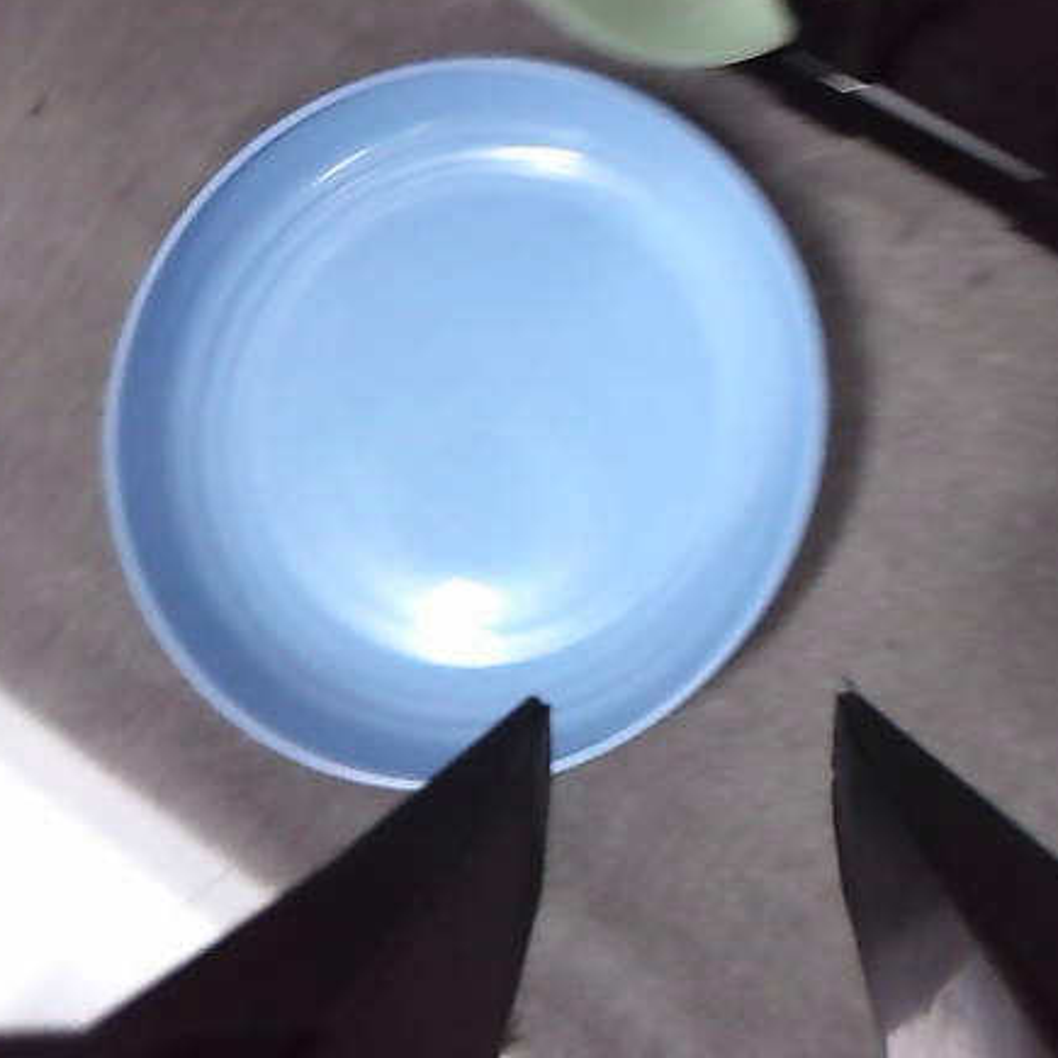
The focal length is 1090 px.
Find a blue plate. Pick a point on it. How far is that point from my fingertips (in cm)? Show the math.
Where the fingertips would meet: pixel (694, 734), depth ≈ 12.3 cm
Blue plate: pixel (460, 414), depth ≈ 32.4 cm
Forward = object depth - fingertip depth = 32.4 - 12.3 = 20.1 cm
Right of the fingertips ≈ -6.8 cm
Down from the fingertips ≈ -4.6 cm
Total distance = √(forward² + right² + down²) = √(20.1² + (-6.8)² + (-4.6)²) = 21.7 cm
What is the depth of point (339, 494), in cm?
32.3
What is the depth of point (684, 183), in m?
0.308
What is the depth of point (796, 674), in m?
0.308
